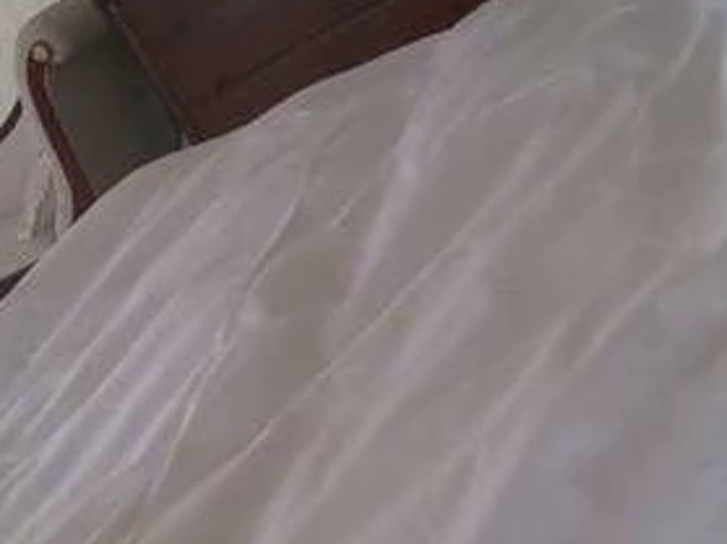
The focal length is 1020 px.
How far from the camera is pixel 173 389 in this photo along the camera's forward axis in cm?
71.3

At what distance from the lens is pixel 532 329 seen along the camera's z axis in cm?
52.9

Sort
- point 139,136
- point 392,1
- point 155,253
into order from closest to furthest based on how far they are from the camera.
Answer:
point 155,253 → point 392,1 → point 139,136

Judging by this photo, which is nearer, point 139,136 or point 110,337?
point 110,337

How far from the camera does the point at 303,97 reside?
1336mm

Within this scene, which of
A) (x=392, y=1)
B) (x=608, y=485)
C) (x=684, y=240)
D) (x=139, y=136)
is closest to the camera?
(x=608, y=485)

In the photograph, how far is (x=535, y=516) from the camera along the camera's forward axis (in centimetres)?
39.9

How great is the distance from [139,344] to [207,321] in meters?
0.088

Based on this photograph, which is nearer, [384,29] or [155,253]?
[155,253]

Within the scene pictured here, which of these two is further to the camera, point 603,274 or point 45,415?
point 45,415

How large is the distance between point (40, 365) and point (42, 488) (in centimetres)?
28.6

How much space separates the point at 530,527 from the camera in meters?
0.395

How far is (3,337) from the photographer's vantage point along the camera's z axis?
3.628 ft

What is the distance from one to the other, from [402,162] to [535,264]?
1.089 feet

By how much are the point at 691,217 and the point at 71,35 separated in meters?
2.562

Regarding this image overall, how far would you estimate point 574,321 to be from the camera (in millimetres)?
515

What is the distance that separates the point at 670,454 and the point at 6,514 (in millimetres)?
482

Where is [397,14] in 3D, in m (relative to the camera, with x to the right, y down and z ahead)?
(0.092, -0.690, 2.848)

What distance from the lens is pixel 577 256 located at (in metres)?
0.577

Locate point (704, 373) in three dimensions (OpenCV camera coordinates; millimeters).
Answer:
(143, 43, 427)

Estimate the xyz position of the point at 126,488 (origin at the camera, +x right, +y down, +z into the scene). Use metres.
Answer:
(-0.146, 0.134, 0.618)

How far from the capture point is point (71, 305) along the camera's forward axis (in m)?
1.092

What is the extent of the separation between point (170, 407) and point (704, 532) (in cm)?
41.7
